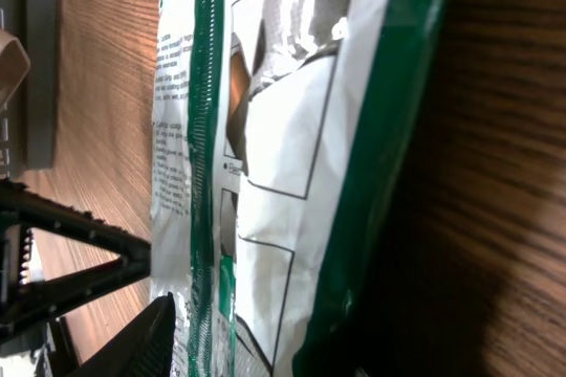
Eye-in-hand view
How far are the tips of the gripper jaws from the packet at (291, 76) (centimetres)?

6.5 cm

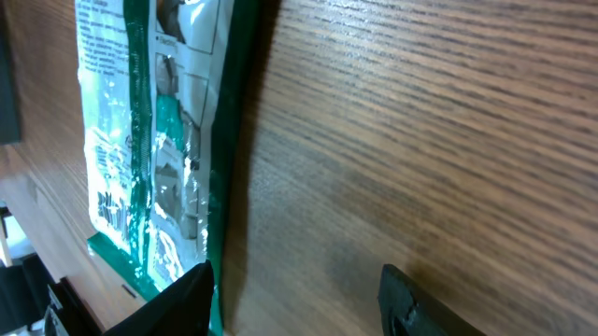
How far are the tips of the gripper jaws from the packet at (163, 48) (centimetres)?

11.3 cm

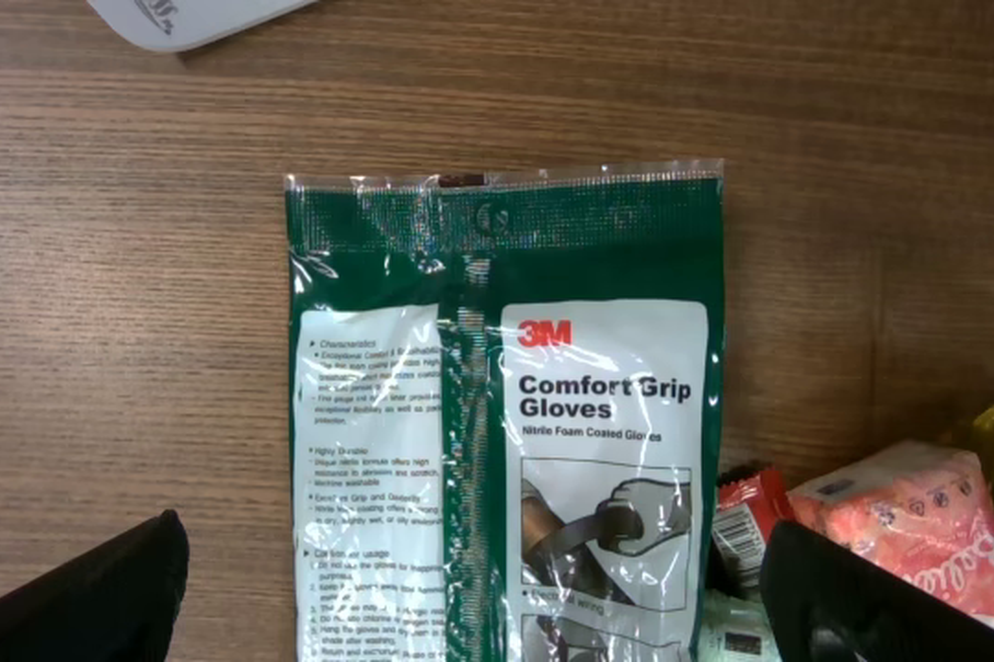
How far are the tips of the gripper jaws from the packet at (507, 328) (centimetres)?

9.4 cm

